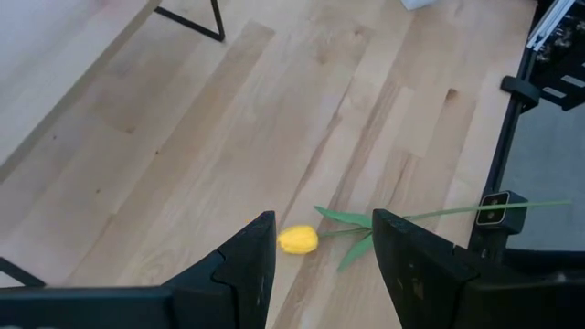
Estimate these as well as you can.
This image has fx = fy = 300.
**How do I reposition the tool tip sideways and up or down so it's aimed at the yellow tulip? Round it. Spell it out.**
left by one centimetre / down by fourteen centimetres

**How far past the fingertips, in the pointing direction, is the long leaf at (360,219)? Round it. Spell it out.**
twenty-three centimetres

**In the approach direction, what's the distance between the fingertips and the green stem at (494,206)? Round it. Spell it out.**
twenty-two centimetres

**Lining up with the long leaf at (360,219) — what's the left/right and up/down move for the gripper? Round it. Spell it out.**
right by seven centimetres / down by thirteen centimetres

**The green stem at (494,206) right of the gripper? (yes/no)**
yes

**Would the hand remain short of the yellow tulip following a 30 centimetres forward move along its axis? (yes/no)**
no

